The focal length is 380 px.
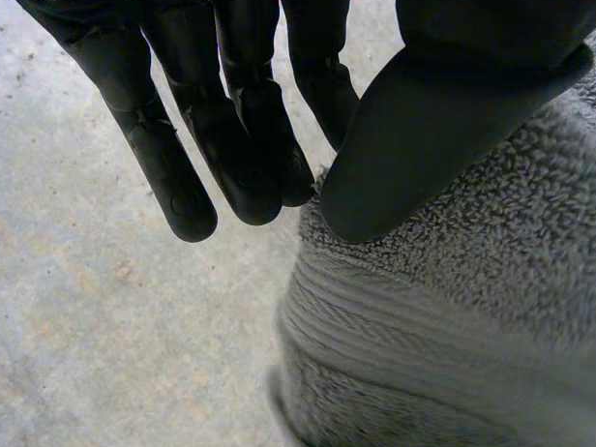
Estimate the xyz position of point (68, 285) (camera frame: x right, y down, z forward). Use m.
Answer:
(-0.373, 0.102, 0.615)

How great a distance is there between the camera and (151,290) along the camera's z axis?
2.115ft

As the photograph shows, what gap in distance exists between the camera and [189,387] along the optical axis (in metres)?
0.638

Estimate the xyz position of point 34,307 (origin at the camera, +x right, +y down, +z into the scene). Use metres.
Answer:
(-0.418, 0.133, 0.599)

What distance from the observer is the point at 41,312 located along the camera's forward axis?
600mm

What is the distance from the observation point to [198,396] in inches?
25.19

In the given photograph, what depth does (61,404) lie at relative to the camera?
590 millimetres

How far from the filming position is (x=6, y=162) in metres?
0.615

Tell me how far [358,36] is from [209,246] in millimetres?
544

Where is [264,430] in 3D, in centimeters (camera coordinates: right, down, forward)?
(-5.9, 36.3, 65.8)

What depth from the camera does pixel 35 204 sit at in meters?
0.618

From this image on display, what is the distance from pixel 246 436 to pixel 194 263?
12.32 inches

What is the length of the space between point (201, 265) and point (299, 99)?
1.231ft

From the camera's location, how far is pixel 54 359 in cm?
59.6

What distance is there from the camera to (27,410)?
1.897ft

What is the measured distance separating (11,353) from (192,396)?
284 mm

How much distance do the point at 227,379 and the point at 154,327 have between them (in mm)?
155

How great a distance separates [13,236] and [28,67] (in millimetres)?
288
